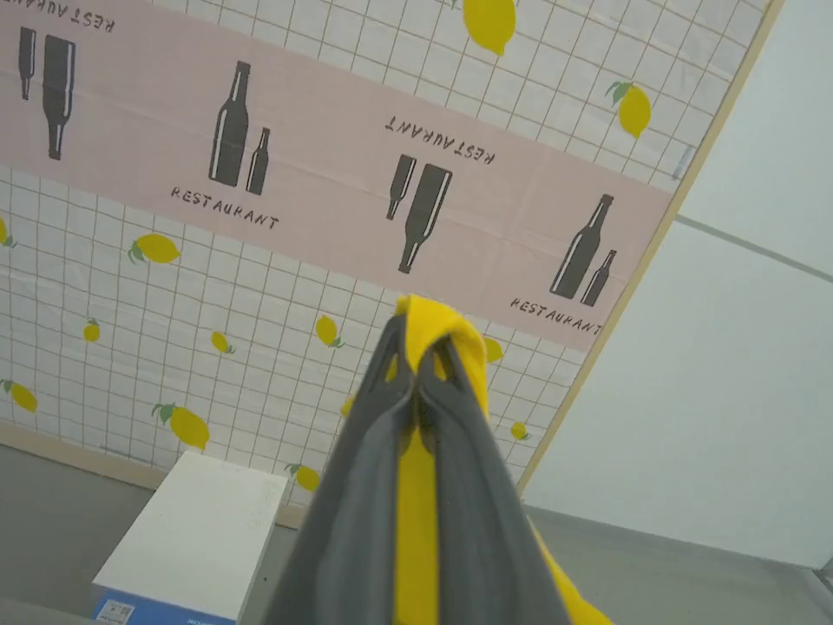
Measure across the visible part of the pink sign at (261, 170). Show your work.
Real span ≈ 29.5 cm
Endpoints: (239, 239), (298, 55)
Apparent span = √((298 − 239)² + (239 − 55)²) = 193 px
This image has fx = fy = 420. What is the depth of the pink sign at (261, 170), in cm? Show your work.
Distance from the camera = focal length × real span ÷ apparent span = 420 × 29.5 ÷ 193 = 64.2 cm
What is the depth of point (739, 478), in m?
1.102
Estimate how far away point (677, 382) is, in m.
0.994
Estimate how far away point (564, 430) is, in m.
1.040
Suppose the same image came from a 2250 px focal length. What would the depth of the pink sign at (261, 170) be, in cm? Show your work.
Distance from the camera = focal length × real span ÷ apparent span = 2250 × 29.5 ÷ 193 = 343.9 cm
